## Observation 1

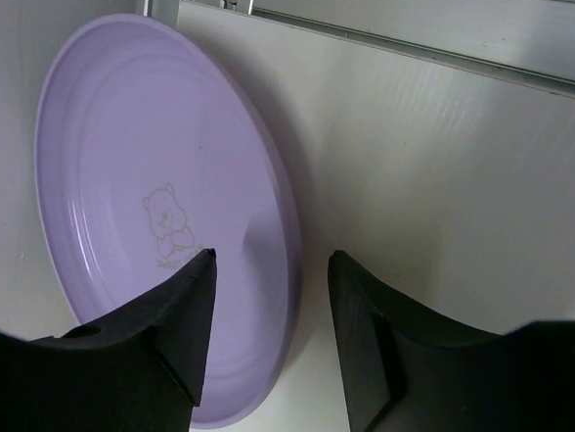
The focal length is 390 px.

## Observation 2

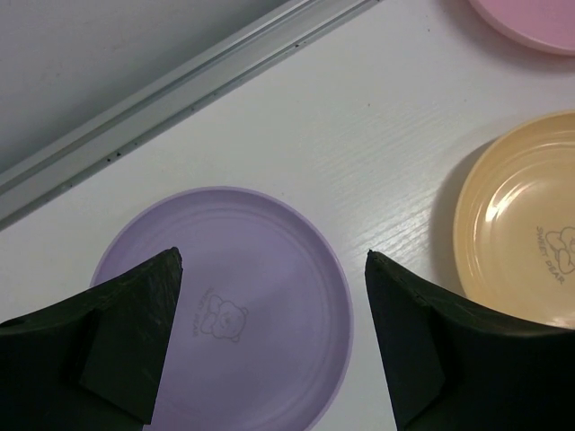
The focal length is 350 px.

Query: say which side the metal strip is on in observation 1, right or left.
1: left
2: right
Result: 2
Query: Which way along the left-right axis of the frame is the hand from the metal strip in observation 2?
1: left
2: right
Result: 2
